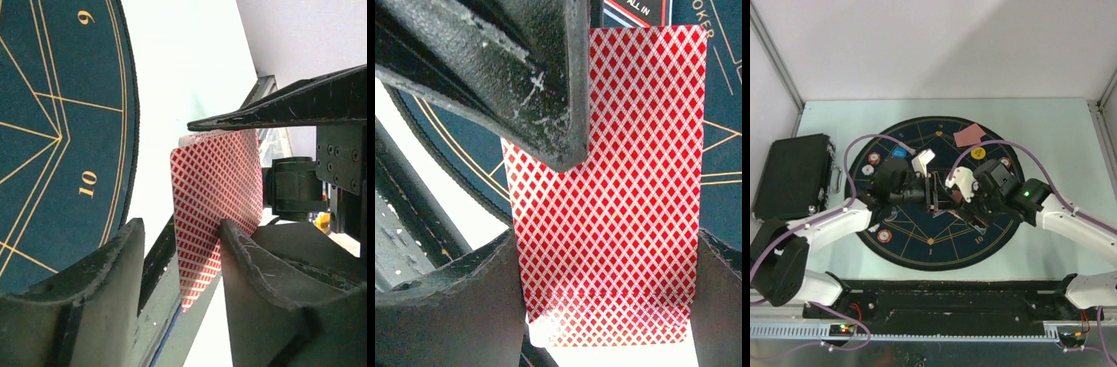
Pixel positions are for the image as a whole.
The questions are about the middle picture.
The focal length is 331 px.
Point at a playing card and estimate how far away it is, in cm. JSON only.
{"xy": [641, 114], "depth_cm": 9.8}
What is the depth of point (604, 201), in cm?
10.7
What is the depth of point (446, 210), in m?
0.28
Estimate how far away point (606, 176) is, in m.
0.10
